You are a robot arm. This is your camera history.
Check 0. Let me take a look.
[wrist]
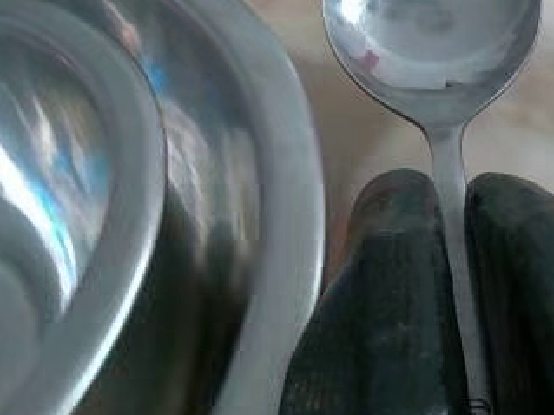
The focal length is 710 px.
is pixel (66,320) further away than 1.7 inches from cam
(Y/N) Y
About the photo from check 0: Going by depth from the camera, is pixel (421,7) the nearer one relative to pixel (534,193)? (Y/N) N
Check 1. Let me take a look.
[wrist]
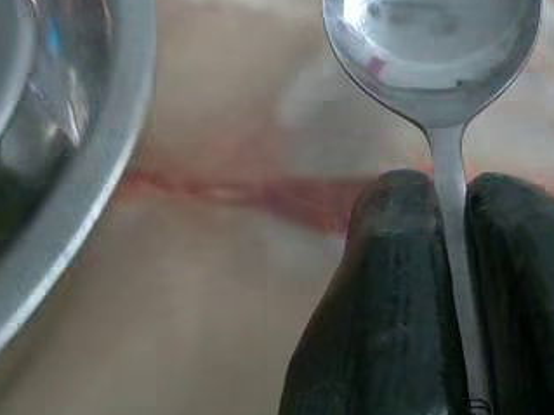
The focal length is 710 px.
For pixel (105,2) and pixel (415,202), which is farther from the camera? pixel (105,2)
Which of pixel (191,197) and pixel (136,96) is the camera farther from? pixel (191,197)
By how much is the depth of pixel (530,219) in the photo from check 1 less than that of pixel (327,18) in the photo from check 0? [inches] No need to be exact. 2
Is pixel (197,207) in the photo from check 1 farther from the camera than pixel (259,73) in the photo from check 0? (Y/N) Y
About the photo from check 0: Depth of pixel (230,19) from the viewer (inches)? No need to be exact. 5
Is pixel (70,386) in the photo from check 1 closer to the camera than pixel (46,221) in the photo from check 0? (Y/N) Y
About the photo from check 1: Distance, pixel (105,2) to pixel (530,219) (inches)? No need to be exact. 4
